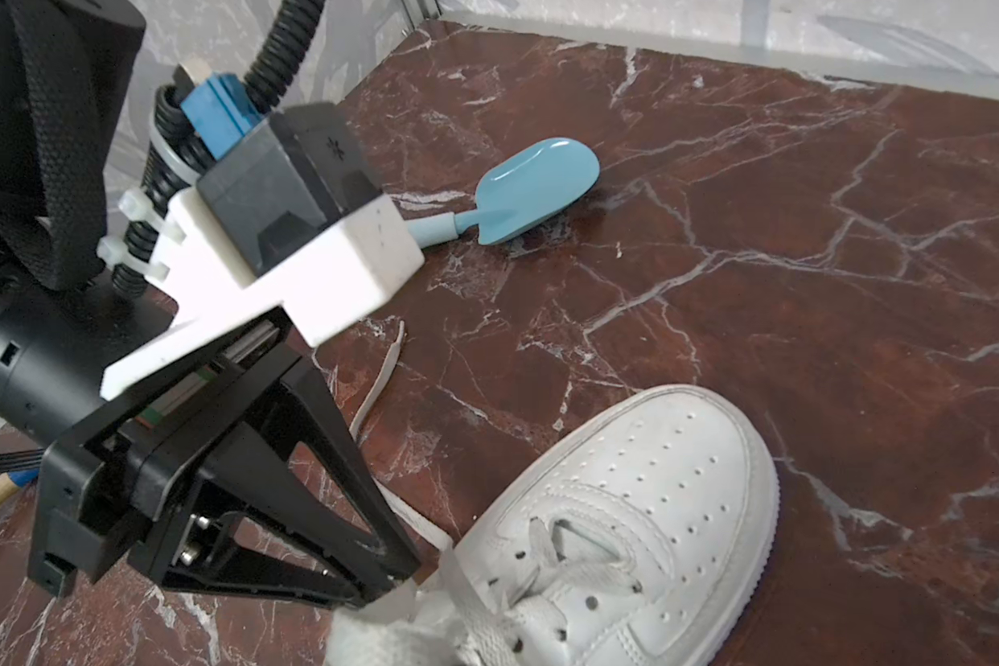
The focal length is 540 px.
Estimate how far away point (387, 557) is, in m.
0.192
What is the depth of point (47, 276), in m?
0.162
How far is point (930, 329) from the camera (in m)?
0.234
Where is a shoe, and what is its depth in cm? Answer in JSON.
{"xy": [586, 595], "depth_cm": 16.7}
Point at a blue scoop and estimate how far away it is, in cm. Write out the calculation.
Position in the image: (538, 180)
Endpoints: (439, 243), (591, 149)
Size in pixels = sqrt((591 - 439)^2 + (243 - 149)^2) = 179 px
True size ≈ 11.6 cm
Distance from the camera = focal length * true size / size in pixels = 540 * 11.6 / 179 = 35.0 cm
